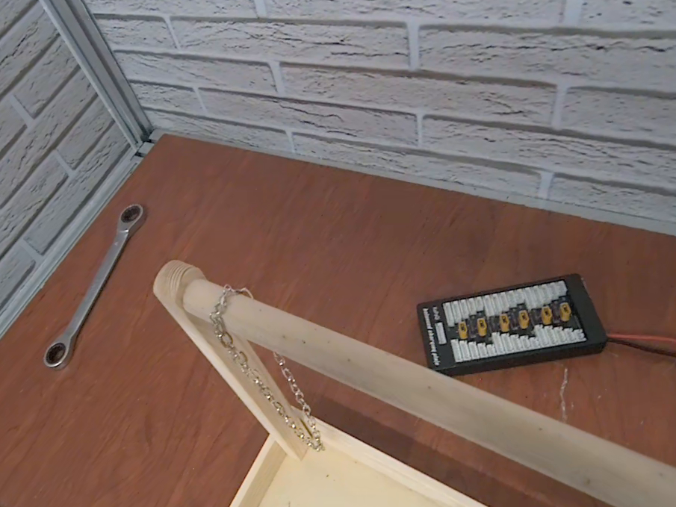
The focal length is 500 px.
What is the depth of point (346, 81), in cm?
54.6
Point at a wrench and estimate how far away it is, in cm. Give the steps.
Pixel: (58, 353)
Edges: (50, 367), (138, 204)
Apparent span = √((138 − 50)² + (367 − 204)²) = 185 px
True span ≈ 22.3 cm
Distance = focal length × true span ÷ apparent span = 500 × 22.3 ÷ 185 = 60.3 cm
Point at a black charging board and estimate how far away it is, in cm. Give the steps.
Pixel: (532, 322)
Edges: (424, 344), (595, 311)
Apparent span = √((595 − 424)² + (344 − 311)²) = 174 px
True span ≈ 14.3 cm
Distance = focal length × true span ÷ apparent span = 500 × 14.3 ÷ 174 = 41.1 cm
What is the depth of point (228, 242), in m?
0.599
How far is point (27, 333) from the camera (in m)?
0.611
